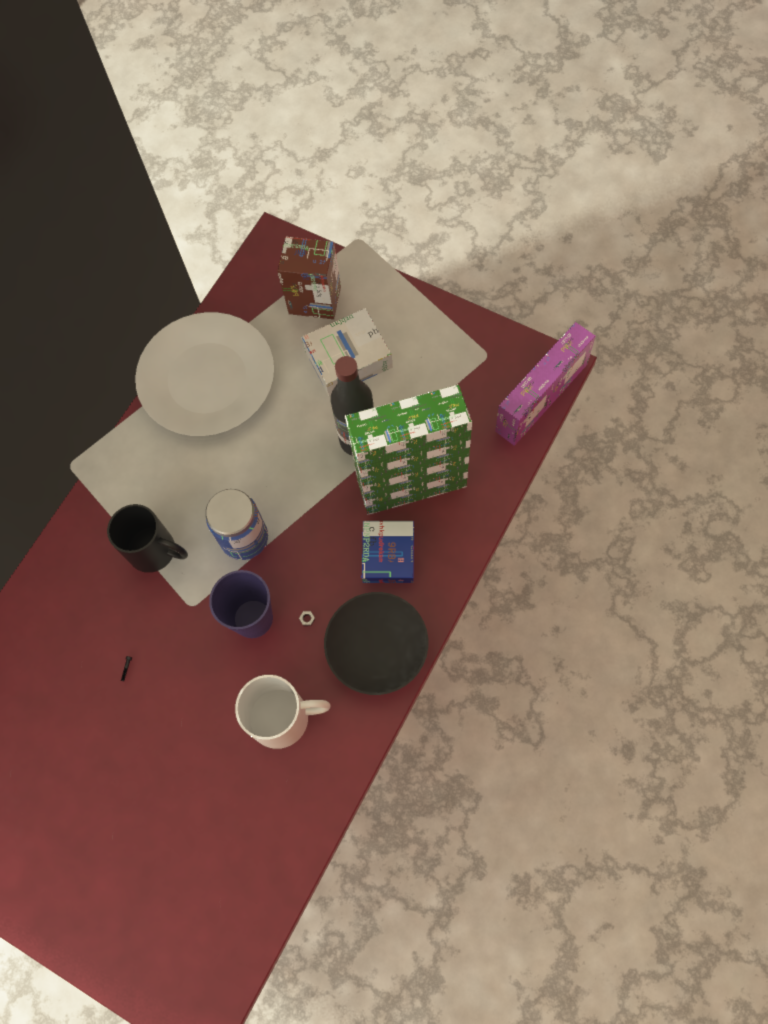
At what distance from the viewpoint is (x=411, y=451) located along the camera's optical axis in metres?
1.29

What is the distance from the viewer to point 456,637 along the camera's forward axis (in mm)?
2132

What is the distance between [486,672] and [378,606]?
0.77m

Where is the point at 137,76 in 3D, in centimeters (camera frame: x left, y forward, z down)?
(69.5, 273.7, -122.9)

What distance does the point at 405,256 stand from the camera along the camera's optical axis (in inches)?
97.82

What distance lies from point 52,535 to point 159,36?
192.5cm

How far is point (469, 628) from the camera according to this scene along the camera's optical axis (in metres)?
2.14

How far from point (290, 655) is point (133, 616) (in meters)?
0.24

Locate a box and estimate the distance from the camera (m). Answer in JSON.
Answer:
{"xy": [347, 341], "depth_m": 1.518}

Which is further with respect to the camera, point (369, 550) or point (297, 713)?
point (369, 550)

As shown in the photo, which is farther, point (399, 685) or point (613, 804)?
point (613, 804)

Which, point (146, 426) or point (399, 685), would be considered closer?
point (399, 685)

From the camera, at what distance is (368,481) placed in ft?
4.41

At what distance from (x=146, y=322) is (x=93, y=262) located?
0.27 m

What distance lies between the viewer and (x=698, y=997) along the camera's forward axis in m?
1.86

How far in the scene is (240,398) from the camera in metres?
1.53

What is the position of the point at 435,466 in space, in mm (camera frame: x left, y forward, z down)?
(-72, 1361, -64)

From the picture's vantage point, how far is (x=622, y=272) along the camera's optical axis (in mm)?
2438
